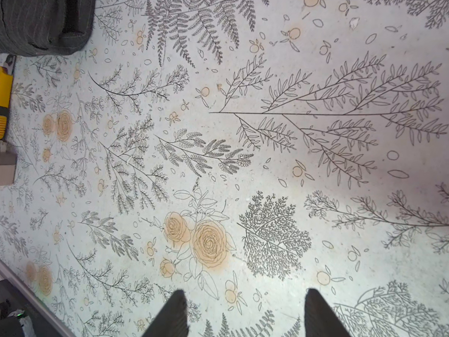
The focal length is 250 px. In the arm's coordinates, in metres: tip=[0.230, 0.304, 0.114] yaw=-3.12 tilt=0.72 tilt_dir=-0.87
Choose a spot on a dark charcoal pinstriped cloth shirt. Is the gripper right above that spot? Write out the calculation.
Dark charcoal pinstriped cloth shirt: pixel (19, 5)
Where the gripper would land: (310, 244)
Error right in the picture ~ -0.328 m
Error up in the picture ~ 0.241 m
Picture right, in the arm's axes = (cos(yaw), sin(yaw)) = (cos(-3.12), sin(-3.12)) = (-1.000, -0.022)
Picture up, in the arm's axes = (-sin(yaw), cos(yaw)) = (0.022, -1.000)
Move = error right * picture right + error up * picture up = -0.328 * (-1.000, -0.022) + 0.241 * (0.022, -1.000) = (0.333, -0.234) m
Target = tip + move = (0.230, 0.304) + (0.333, -0.234) = (0.563, 0.070) m
Distance to move = sqrt(0.333**2 + (-0.234)**2) = 0.407 m
Lined up (within 0.02 m)? 0.407 >= 0.02, so no
